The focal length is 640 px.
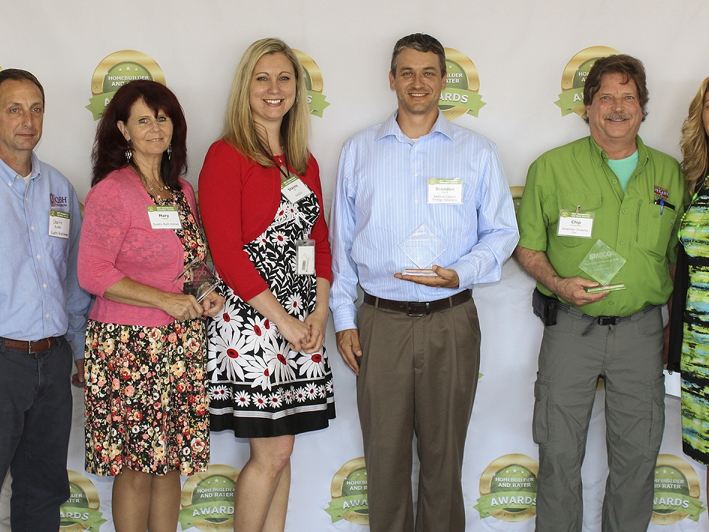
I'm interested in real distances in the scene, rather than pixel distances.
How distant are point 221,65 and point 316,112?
1.45ft

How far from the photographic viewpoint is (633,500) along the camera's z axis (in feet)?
8.03

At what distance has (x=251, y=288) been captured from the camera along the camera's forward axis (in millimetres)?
2144

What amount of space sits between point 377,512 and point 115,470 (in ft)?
3.17

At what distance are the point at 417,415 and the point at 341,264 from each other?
64cm

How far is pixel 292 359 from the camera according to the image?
2.26 m

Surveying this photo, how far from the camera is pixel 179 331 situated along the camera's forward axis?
2165 mm

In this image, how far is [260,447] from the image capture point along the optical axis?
7.46 feet

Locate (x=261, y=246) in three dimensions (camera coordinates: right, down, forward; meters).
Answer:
(-0.32, -0.07, 2.22)

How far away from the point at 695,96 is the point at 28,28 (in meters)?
2.74

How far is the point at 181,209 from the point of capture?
224 cm

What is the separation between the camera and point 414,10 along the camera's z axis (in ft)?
8.93

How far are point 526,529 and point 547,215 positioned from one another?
1478 mm

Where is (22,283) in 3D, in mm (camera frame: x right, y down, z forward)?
(-1111, 59, 2152)

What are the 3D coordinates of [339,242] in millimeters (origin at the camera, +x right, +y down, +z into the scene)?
(-57, -92, 2483)

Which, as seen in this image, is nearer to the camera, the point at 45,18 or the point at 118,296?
the point at 118,296

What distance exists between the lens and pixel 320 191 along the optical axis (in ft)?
8.04

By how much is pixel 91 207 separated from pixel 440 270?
1192 mm

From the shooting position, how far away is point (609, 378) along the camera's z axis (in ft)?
8.03

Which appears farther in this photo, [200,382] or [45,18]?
[45,18]
